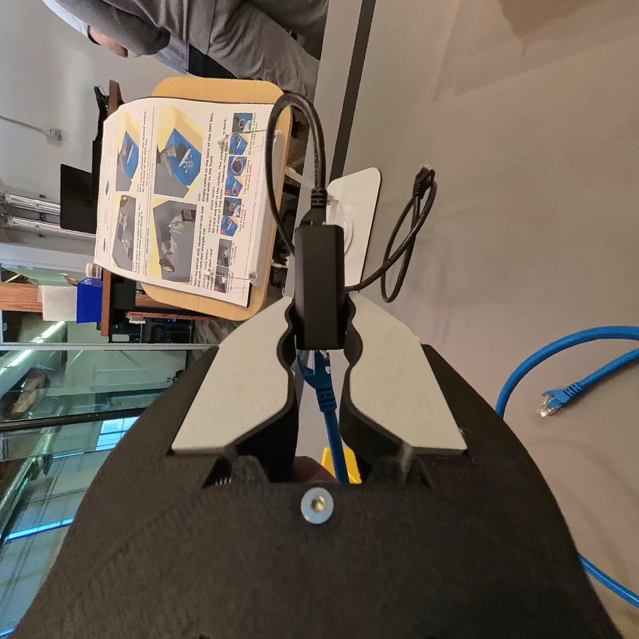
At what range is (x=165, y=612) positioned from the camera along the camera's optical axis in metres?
0.038

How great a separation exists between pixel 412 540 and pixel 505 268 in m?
0.300

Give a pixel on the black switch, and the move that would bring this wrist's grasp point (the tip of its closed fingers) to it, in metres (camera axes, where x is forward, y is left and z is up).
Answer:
(319, 283), offset (-0.033, 0.000, 0.004)

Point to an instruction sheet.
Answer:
[180, 200]

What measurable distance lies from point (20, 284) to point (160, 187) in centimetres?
258.5

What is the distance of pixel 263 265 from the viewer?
400mm

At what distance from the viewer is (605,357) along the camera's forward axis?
20.9cm

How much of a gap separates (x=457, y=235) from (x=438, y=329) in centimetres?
11.5

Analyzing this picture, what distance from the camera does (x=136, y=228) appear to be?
452 millimetres

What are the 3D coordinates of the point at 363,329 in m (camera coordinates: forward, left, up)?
(0.100, -0.016, -0.004)

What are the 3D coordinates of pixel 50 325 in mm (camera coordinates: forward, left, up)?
(3594, 3611, -87)

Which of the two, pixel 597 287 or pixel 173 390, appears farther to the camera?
pixel 597 287

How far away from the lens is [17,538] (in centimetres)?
421.4

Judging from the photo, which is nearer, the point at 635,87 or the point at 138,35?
the point at 635,87

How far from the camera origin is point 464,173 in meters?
0.313

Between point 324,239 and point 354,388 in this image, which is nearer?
point 354,388

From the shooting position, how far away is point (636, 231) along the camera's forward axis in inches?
7.83

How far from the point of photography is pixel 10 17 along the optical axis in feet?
9.257

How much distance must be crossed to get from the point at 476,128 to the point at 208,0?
4.242ft

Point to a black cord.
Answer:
[316,138]

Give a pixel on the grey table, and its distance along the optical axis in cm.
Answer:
(518, 173), 26.6 cm

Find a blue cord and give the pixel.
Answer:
(326,397)
